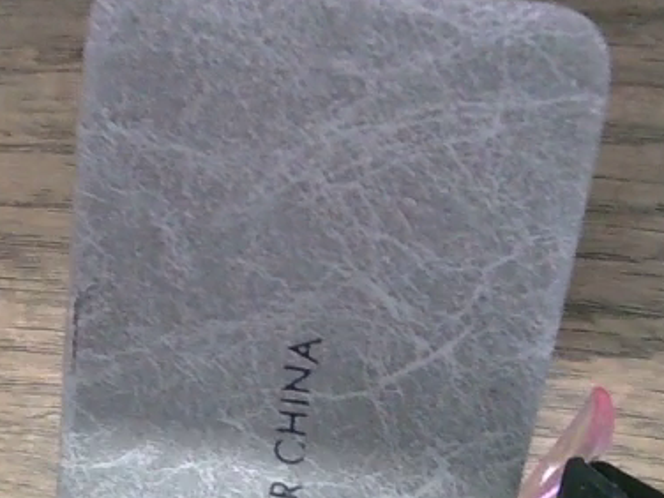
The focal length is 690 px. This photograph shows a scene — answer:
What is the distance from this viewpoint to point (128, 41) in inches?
3.30

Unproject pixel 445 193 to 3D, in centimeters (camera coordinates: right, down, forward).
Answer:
(1.4, -0.7, 8.7)

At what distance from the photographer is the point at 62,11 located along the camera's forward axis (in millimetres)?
117

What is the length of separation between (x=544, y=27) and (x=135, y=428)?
74mm

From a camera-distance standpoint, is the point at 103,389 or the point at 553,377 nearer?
the point at 103,389

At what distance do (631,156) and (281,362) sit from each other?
0.070 m

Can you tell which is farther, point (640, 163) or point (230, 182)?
point (640, 163)

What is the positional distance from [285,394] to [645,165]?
2.84 inches

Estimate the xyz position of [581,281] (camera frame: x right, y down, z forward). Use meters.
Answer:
(0.043, 0.006, 0.125)

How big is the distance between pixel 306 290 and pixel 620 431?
0.073 m

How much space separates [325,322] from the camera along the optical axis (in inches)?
3.57

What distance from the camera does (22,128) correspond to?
121 mm

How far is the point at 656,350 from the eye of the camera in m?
0.127

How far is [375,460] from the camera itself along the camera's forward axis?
95mm

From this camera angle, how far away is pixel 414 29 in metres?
0.083

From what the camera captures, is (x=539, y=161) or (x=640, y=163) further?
(x=640, y=163)

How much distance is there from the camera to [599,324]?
4.97 inches

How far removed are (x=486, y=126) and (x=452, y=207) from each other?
10mm

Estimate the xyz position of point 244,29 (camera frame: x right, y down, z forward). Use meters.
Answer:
(-0.011, -0.027, 0.083)

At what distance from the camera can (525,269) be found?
89 mm
